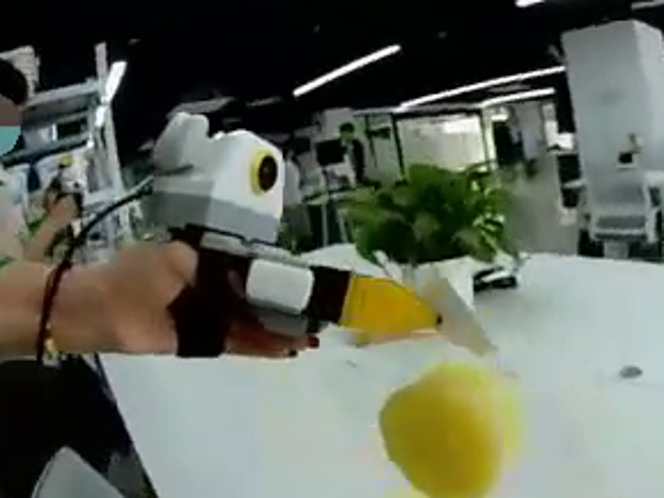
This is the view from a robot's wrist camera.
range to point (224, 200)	0.9 ft
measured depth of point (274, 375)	2.9 ft
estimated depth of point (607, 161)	16.4 ft
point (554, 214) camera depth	16.1 ft
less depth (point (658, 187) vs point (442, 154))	point (658, 187)
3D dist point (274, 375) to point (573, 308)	2.0 ft
